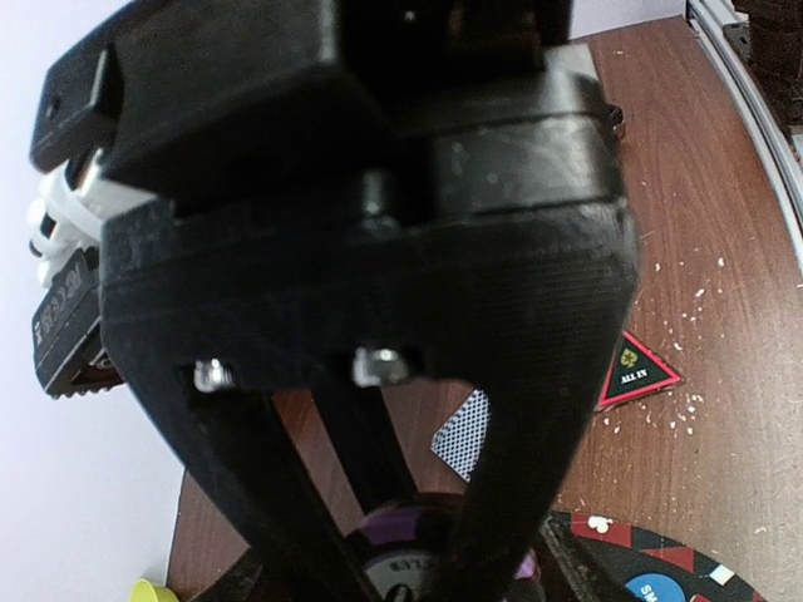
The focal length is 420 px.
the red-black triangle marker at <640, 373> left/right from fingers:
6.1 inches to the right
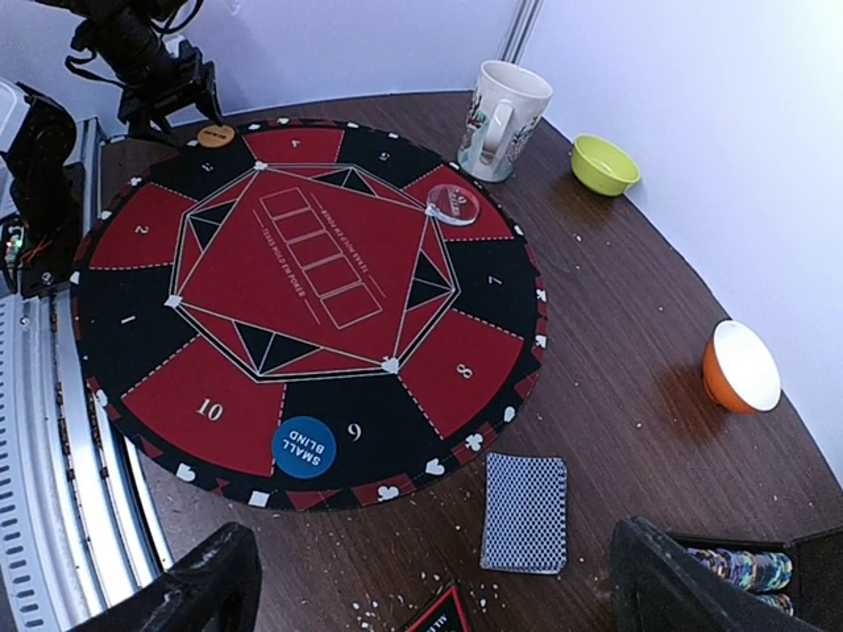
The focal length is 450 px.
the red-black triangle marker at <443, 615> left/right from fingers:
0.4 inches to the right
